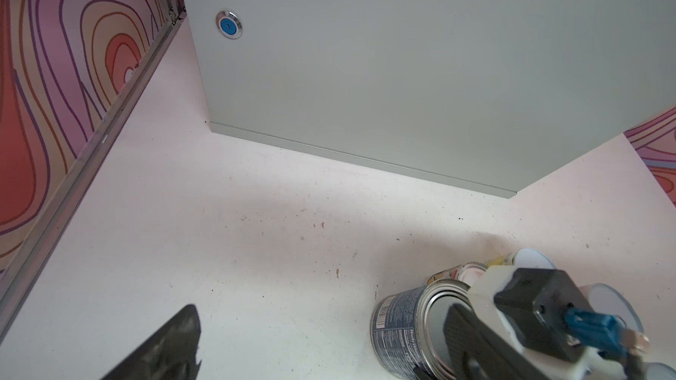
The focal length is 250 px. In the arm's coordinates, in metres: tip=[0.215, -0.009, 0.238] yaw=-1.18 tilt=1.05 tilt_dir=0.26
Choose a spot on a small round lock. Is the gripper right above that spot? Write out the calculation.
Small round lock: pixel (228, 24)
Going straight down, the gripper lands at: (273, 341)
Error right in the picture ~ -0.082 m
Error up in the picture ~ 0.251 m
Picture right, in the arm's axes = (cos(yaw), sin(yaw)) = (cos(-1.18), sin(-1.18)) = (0.381, -0.925)
Picture up, in the arm's axes = (-sin(yaw), cos(yaw)) = (0.925, 0.381)
Move = error right * picture right + error up * picture up = -0.082 * (0.381, -0.925) + 0.251 * (0.925, 0.381) = (0.201, 0.171) m
New position = tip + move = (0.215, -0.009) + (0.201, 0.171) = (0.416, 0.162) m
Distance to move = sqrt(0.201**2 + 0.171**2) = 0.264 m
Lined up (within 0.02 m)? 0.264 >= 0.02, so no
